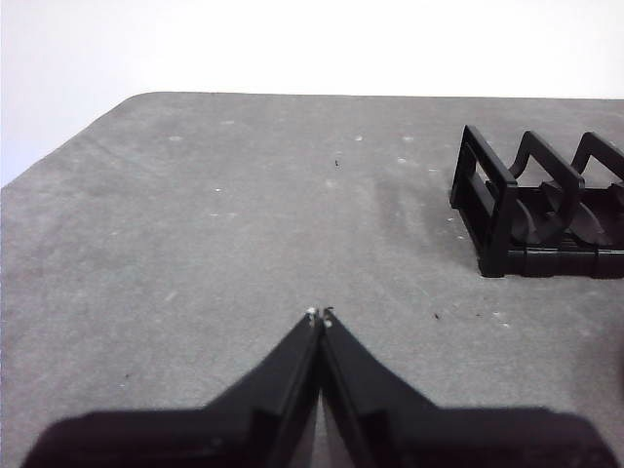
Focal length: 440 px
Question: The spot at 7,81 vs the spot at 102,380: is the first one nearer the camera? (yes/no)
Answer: No.

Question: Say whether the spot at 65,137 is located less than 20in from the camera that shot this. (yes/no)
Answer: No.

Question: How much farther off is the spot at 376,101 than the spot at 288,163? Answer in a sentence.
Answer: The spot at 376,101 is 7.7in farther back.

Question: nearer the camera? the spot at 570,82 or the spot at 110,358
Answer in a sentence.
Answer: The spot at 110,358 is closer.

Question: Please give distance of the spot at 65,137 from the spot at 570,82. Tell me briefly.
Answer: 33.3in

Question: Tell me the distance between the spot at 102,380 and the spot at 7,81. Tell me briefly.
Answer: Estimated: 27.3in.

